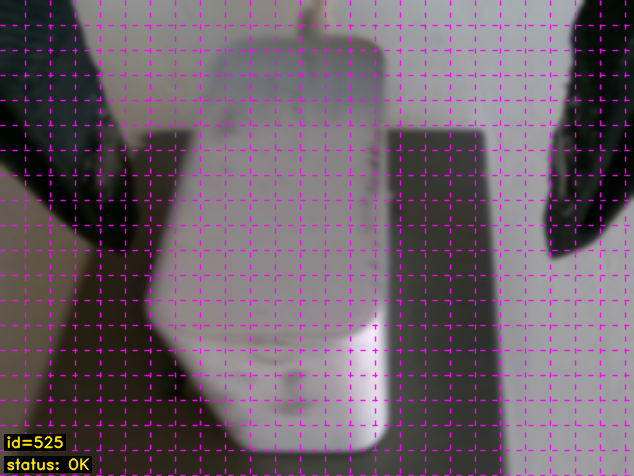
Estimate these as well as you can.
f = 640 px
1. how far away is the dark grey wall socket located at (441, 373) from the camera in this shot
approx. 0.121 metres
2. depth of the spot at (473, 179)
approx. 0.144 metres
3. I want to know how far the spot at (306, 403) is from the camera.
approx. 0.096 metres
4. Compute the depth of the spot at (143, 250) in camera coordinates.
approx. 0.146 metres
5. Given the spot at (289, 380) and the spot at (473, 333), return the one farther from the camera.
the spot at (473, 333)
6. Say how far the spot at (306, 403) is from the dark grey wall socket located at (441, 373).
approx. 0.035 metres
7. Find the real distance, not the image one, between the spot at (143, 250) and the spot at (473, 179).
approx. 0.076 metres
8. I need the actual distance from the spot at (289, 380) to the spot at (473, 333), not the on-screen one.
approx. 0.049 metres
